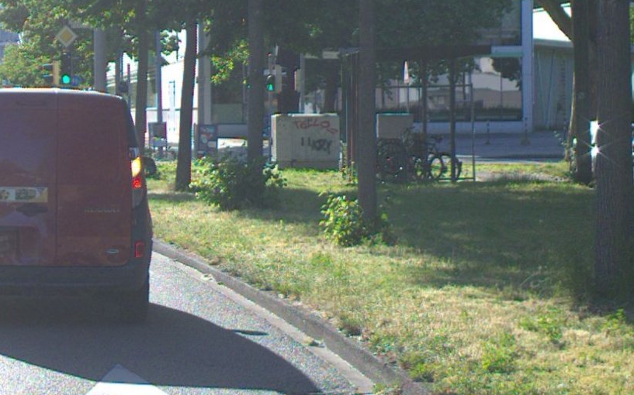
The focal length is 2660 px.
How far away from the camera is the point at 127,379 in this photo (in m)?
16.7

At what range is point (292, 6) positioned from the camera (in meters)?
47.6

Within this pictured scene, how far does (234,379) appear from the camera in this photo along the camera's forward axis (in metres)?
16.9

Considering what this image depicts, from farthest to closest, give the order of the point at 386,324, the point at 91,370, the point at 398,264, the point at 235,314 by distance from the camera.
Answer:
the point at 398,264 > the point at 235,314 > the point at 386,324 > the point at 91,370

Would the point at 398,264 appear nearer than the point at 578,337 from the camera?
No

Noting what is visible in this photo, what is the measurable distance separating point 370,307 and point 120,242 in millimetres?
2240

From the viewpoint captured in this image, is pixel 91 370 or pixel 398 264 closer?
pixel 91 370

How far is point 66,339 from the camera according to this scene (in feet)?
64.4

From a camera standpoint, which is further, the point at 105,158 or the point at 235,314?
the point at 235,314

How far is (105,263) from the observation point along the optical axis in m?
19.2

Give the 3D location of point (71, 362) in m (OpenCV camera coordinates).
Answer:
(-1.64, 1.10, 17.76)

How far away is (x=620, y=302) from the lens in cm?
1934

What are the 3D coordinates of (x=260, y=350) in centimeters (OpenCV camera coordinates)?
(-41, 109, 1910)

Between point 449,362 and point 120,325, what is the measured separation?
5364 mm

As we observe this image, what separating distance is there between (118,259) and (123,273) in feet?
0.34

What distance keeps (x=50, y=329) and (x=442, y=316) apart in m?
3.36

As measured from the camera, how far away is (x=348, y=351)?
1883 centimetres

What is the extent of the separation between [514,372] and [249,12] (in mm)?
32122

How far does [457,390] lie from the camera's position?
14880mm

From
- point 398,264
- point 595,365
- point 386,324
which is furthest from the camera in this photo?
point 398,264

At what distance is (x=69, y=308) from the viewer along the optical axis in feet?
65.3

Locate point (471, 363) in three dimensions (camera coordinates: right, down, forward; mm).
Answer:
(922, 989, 15997)

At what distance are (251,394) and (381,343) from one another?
6.75ft
